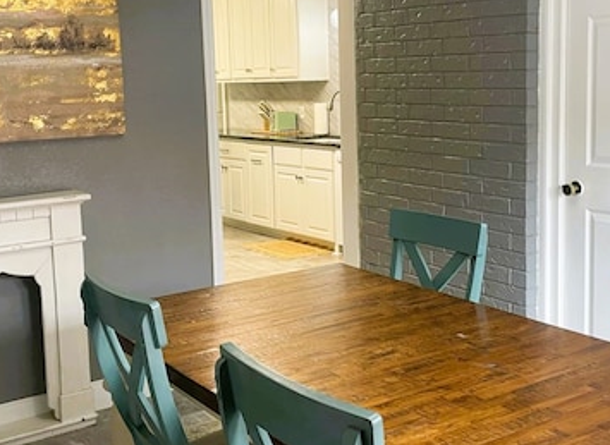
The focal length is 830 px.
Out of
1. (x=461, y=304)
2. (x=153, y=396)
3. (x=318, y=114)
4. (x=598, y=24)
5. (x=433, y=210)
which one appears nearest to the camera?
(x=153, y=396)

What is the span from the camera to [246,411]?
4.43 feet

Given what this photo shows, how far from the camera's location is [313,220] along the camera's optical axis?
656 cm

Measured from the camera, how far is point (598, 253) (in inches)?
131

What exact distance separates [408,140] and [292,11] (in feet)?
9.50

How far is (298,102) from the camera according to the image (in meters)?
7.28

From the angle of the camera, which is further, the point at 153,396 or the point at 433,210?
the point at 433,210

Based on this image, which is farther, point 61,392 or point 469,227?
point 61,392

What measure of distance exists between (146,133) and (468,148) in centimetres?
143

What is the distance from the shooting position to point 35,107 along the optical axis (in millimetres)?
3340

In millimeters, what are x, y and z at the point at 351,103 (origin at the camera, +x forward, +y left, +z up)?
(4358, -246, 629)

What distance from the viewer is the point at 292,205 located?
22.2 feet

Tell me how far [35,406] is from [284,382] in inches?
102

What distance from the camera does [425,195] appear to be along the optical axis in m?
3.92

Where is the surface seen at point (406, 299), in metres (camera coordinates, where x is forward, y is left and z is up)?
(2.38, -0.29, -0.22)

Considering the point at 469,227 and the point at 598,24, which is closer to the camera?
the point at 469,227

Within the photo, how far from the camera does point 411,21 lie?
3893 millimetres

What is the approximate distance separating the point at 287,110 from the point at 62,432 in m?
4.45

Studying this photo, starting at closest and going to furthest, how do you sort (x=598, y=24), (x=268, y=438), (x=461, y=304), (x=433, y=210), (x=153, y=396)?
1. (x=268, y=438)
2. (x=153, y=396)
3. (x=461, y=304)
4. (x=598, y=24)
5. (x=433, y=210)

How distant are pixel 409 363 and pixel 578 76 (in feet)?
6.37

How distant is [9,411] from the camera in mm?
3468

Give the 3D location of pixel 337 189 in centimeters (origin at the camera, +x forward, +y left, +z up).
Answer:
(629, -25, 25)

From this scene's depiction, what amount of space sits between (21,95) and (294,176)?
3.56 metres
